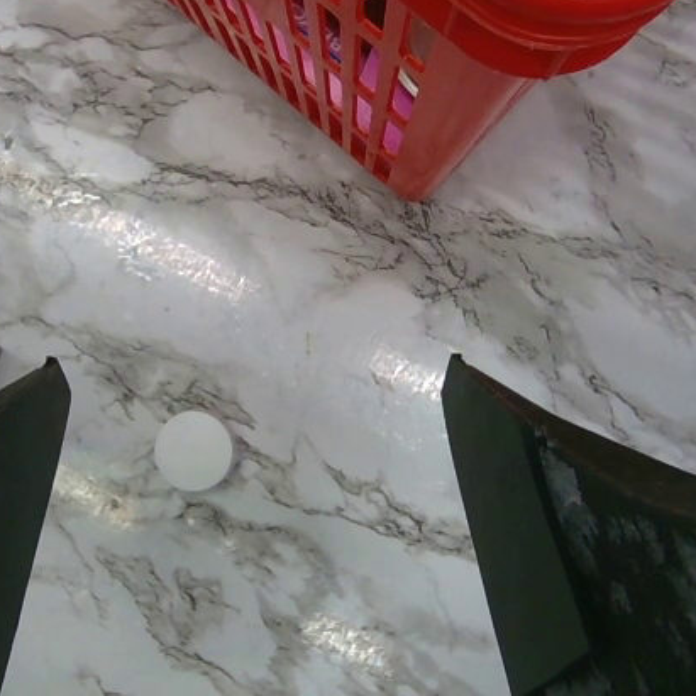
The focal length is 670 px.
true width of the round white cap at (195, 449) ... 0.038 metres.
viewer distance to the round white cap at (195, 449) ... 0.323 metres.
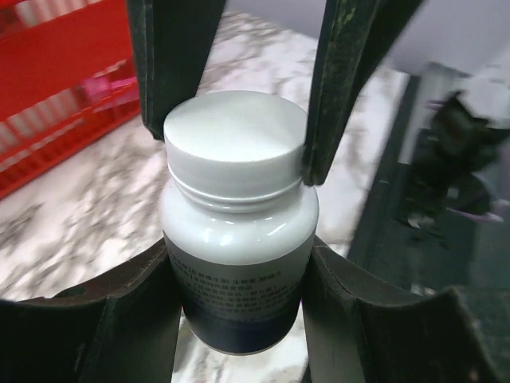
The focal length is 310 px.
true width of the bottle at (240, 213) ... 0.045 metres.
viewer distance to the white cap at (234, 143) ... 0.072 metres.
